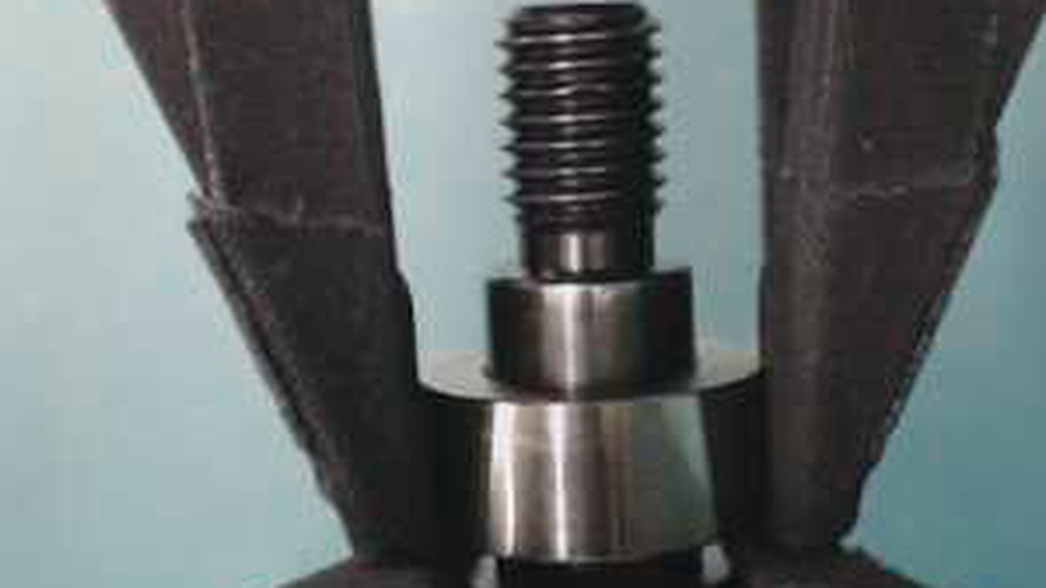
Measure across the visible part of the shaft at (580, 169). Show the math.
True size ≈ 1.6 cm
Edge pixels: (580, 5), (580, 278)
Size in pixels = 278 - 5 = 273 px
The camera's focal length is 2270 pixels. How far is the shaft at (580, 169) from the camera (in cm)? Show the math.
Distance = focal length × true size / size in pixels = 2270 × 1.6 / 273 = 13.3 cm
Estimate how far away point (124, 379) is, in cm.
21.0
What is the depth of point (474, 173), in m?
0.214
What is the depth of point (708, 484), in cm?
13.9
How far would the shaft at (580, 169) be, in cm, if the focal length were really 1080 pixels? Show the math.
Distance = focal length × true size / size in pixels = 1080 × 1.6 / 273 = 6.3 cm
